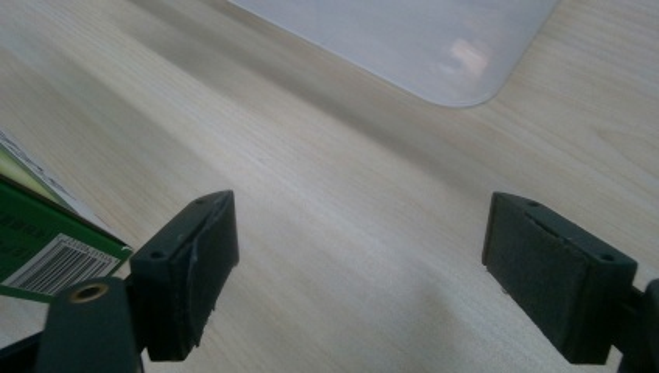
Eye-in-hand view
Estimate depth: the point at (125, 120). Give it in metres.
About 0.166 m
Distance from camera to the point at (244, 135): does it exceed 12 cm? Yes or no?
Yes
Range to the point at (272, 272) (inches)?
About 5.1 in
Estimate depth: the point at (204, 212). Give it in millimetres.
About 82 mm
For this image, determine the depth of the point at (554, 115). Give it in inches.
About 6.5 in
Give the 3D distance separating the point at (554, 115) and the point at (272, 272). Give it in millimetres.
About 153 mm
